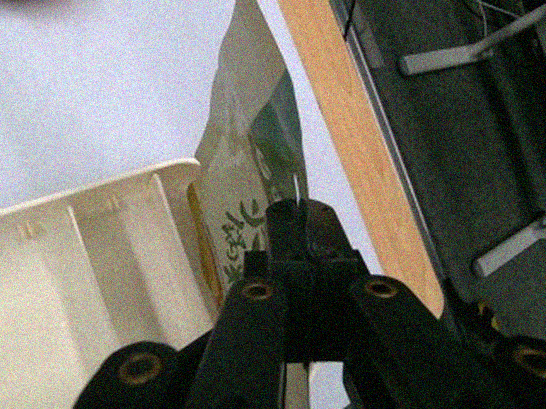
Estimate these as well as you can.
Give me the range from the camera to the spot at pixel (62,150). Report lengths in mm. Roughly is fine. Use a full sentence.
Seen from the camera, the spot at pixel (62,150) lies at a depth of 242 mm.
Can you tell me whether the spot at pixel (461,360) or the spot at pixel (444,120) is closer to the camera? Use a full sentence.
Between the spot at pixel (461,360) and the spot at pixel (444,120), the one more in the foreground is the spot at pixel (461,360).
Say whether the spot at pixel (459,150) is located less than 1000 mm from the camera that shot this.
no
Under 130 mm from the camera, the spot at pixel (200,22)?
no
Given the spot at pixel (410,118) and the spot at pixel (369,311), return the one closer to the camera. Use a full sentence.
When the spot at pixel (410,118) and the spot at pixel (369,311) are compared by distance to the camera, the closer is the spot at pixel (369,311).
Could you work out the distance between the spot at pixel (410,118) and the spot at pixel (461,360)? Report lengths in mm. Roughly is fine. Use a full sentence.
Measured in 3D, the distance from the spot at pixel (410,118) to the spot at pixel (461,360) is 1406 mm.
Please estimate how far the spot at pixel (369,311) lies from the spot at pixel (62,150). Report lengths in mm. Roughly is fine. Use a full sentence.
The straight-line distance between the spot at pixel (369,311) and the spot at pixel (62,150) is 242 mm.
